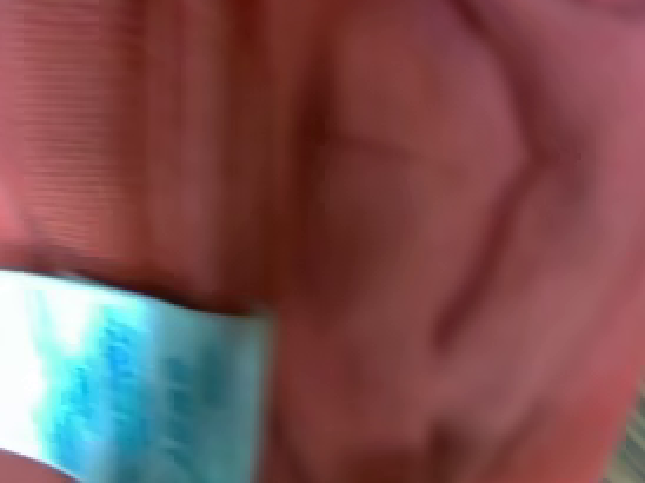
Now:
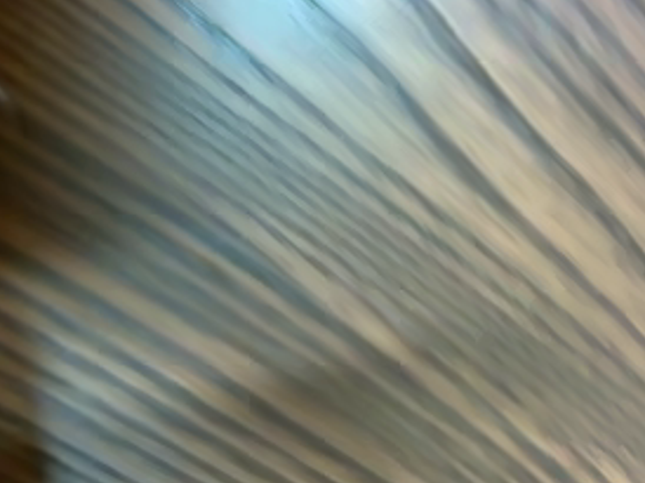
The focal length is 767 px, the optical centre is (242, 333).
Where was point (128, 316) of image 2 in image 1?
out of view
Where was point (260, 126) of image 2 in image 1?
out of view
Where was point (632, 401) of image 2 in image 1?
out of view
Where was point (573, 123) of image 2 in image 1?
out of view
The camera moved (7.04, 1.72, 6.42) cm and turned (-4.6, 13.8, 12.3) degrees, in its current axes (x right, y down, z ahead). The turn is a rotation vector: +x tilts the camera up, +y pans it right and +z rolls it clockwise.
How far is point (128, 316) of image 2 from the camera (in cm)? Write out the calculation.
In image 1: out of view, so can't triangulate
Depth by eye ≈ 10.7 cm
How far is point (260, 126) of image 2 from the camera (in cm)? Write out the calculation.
In image 1: out of view, so can't triangulate
Depth by eye ≈ 10.1 cm
